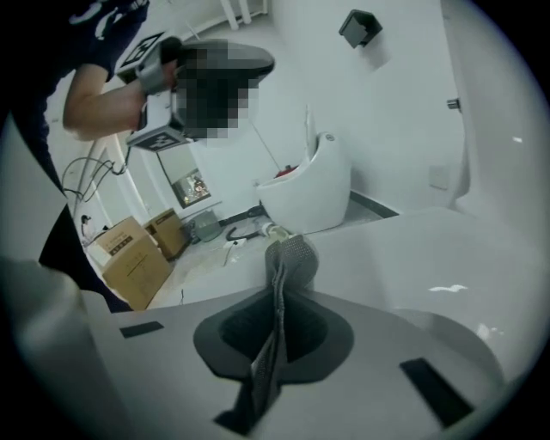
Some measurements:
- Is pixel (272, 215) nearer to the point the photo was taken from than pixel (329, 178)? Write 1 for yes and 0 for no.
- 0
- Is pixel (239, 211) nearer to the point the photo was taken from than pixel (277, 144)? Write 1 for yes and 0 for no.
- 0
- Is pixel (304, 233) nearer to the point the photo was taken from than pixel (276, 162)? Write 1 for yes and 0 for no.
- 1
